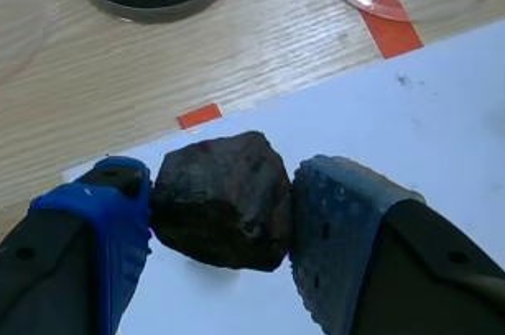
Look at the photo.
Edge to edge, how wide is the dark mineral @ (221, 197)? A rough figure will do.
1 inch
